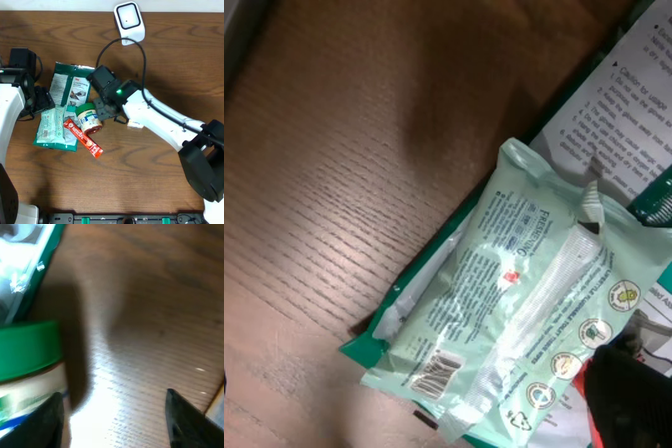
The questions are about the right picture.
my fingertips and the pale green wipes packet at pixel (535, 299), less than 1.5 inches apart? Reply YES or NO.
NO
